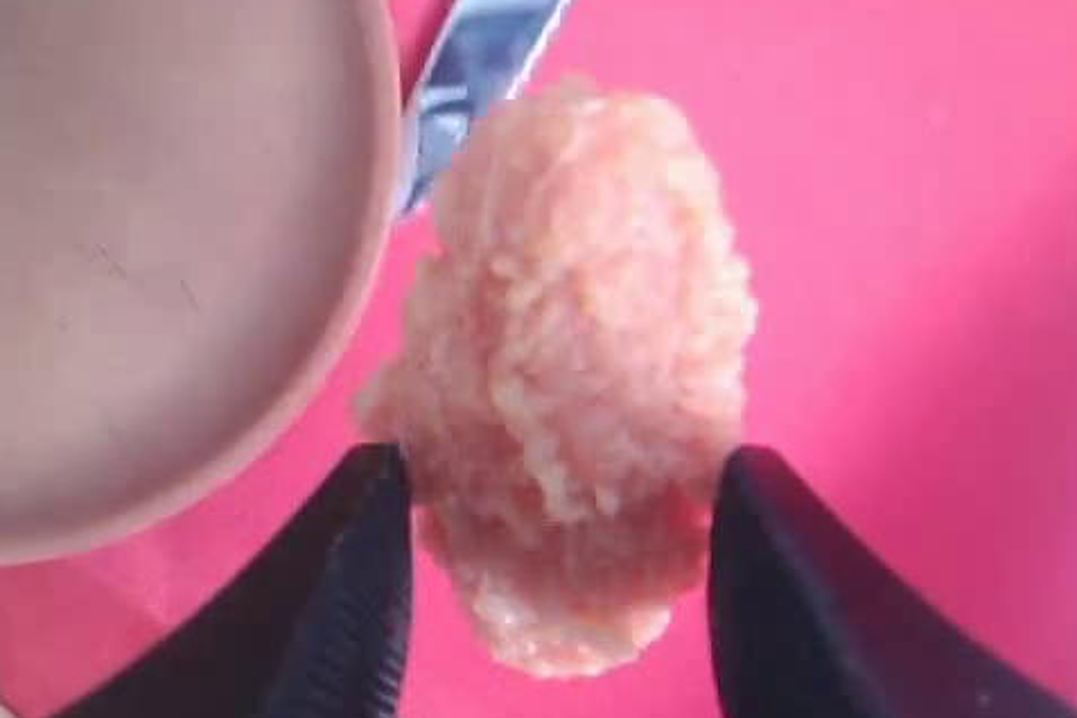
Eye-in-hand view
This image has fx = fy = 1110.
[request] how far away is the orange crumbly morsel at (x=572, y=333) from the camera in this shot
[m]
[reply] 0.103 m
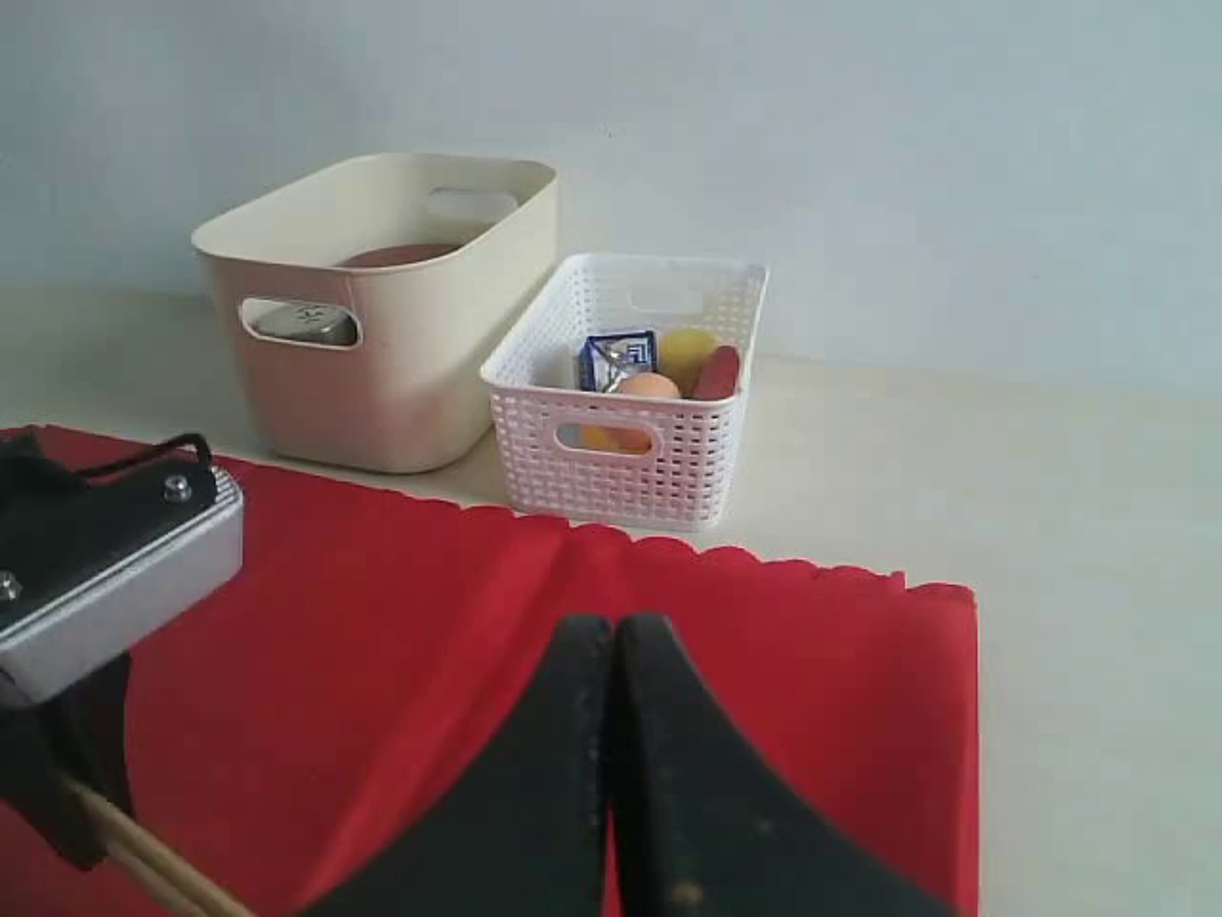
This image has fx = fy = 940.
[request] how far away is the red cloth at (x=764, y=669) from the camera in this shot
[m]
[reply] 0.435 m
